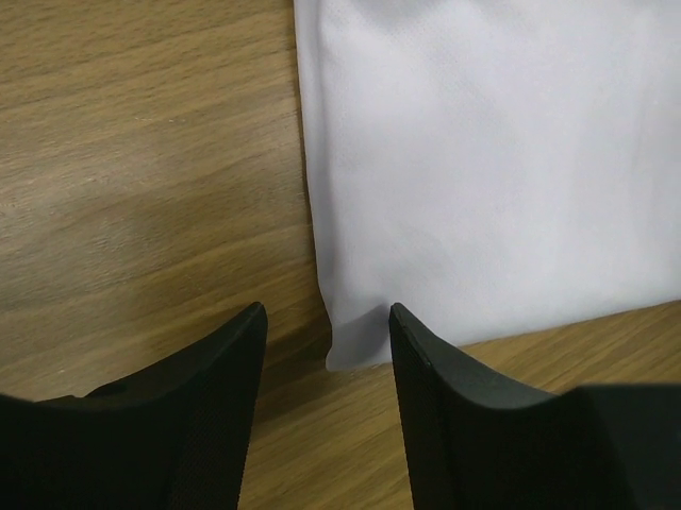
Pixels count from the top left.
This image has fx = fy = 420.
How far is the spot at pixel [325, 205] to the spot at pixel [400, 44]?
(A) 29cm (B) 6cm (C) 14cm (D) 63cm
(B)
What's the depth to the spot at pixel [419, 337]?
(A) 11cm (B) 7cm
(A)
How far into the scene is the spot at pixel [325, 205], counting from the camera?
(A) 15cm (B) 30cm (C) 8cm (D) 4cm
(A)
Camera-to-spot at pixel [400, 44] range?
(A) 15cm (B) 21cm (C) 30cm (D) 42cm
(A)
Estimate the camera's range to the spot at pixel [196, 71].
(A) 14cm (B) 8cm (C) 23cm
(A)
